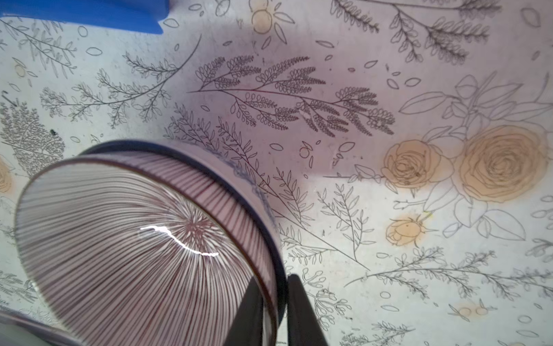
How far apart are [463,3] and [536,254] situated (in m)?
0.131

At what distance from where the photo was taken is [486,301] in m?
0.147

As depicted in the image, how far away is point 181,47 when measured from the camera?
4.90 inches

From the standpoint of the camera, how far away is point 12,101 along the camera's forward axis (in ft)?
0.529

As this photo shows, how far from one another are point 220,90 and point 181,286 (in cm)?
10.8

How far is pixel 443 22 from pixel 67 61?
21.1 centimetres

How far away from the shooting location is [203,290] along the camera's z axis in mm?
137

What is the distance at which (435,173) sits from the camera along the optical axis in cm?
12.4

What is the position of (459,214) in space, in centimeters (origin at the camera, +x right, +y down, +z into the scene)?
(10.1, 2.1, 13.0)

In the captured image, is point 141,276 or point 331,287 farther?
point 331,287

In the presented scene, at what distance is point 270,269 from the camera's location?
8.3 centimetres

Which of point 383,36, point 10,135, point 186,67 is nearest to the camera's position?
point 383,36

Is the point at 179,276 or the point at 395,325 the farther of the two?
the point at 395,325

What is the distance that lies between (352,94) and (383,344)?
171 mm

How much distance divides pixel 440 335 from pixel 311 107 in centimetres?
16.9

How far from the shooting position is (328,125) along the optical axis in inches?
4.93

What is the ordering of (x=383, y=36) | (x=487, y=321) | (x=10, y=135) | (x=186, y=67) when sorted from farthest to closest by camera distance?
(x=10, y=135) > (x=487, y=321) > (x=186, y=67) > (x=383, y=36)

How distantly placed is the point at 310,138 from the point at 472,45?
82mm

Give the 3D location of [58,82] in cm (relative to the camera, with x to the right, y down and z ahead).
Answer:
(-14.5, -5.6, 14.8)

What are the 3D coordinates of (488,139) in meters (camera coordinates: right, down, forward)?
(0.104, -0.016, 0.113)

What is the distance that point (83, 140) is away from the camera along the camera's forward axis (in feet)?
0.531

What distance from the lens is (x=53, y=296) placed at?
0.357ft
